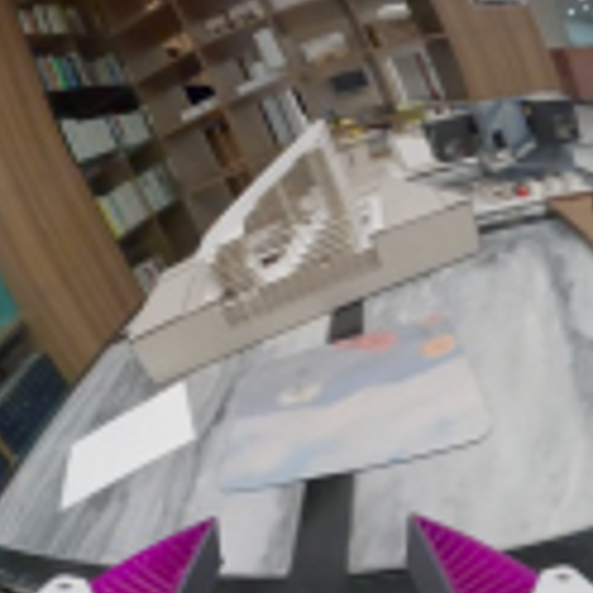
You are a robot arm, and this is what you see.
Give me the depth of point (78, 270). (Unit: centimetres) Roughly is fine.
175 centimetres
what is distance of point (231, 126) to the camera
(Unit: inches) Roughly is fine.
109 inches
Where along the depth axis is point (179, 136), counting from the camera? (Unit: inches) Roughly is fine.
127 inches
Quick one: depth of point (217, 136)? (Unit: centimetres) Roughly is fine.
389 centimetres
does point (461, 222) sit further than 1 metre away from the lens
no
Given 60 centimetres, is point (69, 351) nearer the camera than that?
no
